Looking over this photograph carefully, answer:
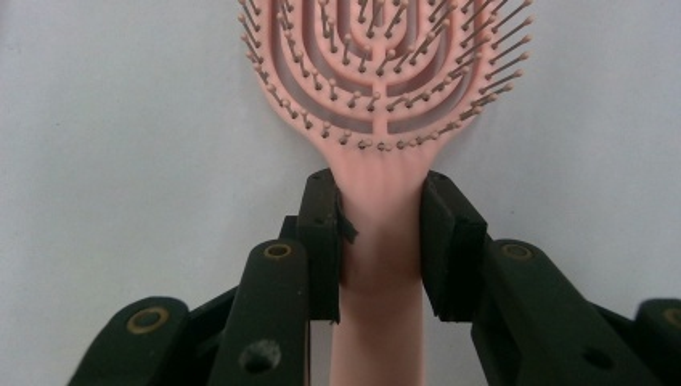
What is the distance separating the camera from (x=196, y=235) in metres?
0.113

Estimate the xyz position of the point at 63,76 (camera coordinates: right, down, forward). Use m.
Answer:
(-0.087, -0.037, 0.109)

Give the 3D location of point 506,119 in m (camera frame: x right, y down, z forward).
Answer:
(0.053, -0.023, 0.110)

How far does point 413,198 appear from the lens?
90 millimetres

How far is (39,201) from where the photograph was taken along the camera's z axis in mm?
112

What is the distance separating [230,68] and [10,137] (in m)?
0.074

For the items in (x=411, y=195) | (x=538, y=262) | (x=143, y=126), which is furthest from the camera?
(x=143, y=126)

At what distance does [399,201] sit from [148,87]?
3.38 inches

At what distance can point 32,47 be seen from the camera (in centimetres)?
10.8

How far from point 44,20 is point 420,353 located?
15.1 cm

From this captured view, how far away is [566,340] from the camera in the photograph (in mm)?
51

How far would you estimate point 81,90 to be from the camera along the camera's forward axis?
10.9 cm

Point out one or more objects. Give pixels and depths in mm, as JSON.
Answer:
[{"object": "brush", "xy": [376, 89], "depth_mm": 84}]

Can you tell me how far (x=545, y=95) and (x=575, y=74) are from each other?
0.011 metres

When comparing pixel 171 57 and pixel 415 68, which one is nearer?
pixel 415 68

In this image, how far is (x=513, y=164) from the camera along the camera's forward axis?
11.2cm

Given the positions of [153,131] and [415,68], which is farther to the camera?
[153,131]

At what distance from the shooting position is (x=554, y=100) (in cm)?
11.0
